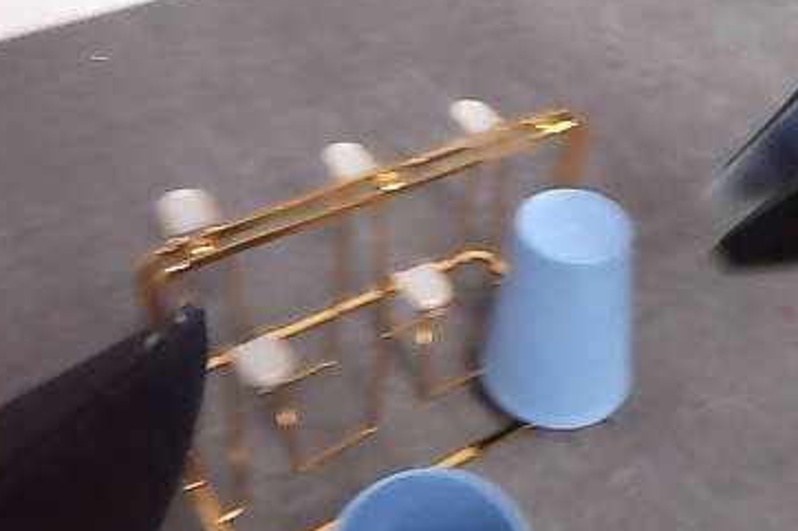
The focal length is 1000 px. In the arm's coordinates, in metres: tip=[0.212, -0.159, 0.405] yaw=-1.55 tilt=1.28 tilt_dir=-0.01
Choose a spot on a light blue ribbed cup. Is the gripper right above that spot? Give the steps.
Light blue ribbed cup: pixel (556, 355)
Spot straight below the gripper: below the image
Gap right in the image ≈ 0.051 m
Gap up in the image ≈ 0.244 m
Image right, in the arm's axes = (cos(yaw), sin(yaw)) = (cos(-1.55), sin(-1.55)) = (0.021, -1.000)
Image up, in the arm's axes = (-sin(yaw), cos(yaw)) = (1.000, 0.021)
Move = gap right × image right + gap up × image up = 0.051 × (0.021, -1.000) + 0.244 × (1.000, 0.021) = (0.245, -0.046) m
Target = tip + move = (0.212, -0.159) + (0.245, -0.046) = (0.457, -0.205) m
Distance to move = √(0.245² + (-0.046)²) = 0.249 m
Lined up (within 0.02 m)? 0.249 ≥ 0.02, so no
